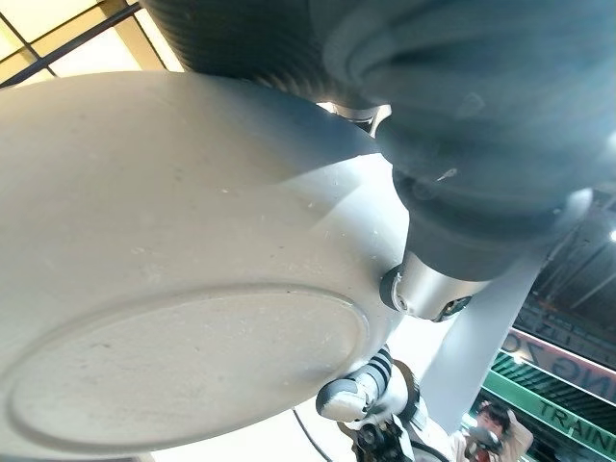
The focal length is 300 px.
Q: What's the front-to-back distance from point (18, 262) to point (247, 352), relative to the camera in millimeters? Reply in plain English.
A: The gap is 56 mm.
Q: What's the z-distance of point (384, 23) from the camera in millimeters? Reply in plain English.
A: Maybe 46 mm.
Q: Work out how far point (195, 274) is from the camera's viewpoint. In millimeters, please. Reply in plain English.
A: Approximately 76 mm.
